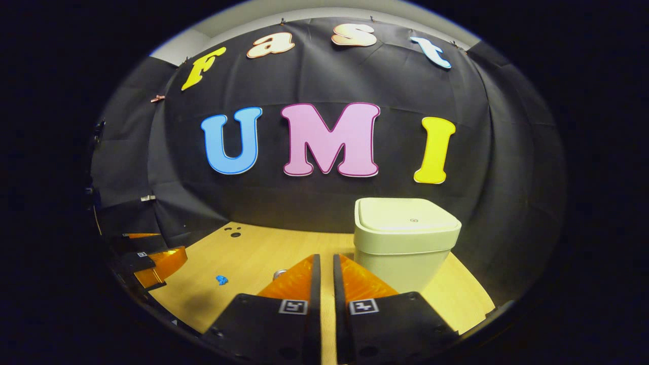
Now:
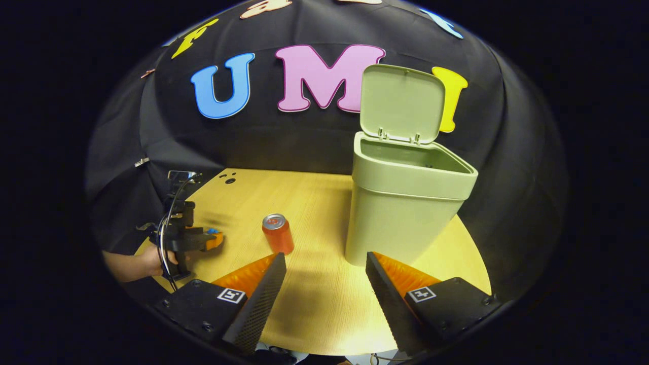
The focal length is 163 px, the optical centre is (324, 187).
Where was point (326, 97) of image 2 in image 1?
[327, 162]
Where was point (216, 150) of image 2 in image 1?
[222, 204]
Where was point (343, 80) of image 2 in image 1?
[342, 144]
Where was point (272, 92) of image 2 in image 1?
[278, 153]
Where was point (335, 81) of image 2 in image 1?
[335, 146]
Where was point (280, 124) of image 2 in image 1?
[285, 187]
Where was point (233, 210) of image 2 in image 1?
[240, 262]
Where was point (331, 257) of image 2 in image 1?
hidden
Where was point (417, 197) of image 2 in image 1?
[410, 254]
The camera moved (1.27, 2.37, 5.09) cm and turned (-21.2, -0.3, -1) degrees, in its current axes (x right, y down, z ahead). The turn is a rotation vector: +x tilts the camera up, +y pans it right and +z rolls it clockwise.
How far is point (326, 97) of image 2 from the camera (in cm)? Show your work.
Match in image 1: (327, 162)
Lens distortion: too large to triangulate
Depth ≈ 46.1 cm
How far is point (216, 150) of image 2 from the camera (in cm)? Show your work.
Match in image 1: (222, 204)
Lens distortion: too large to triangulate
Depth ≈ 66.8 cm
